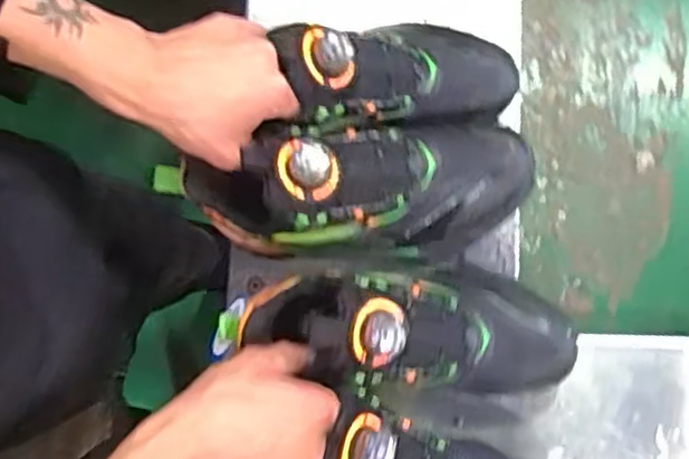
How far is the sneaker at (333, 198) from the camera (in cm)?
54.6
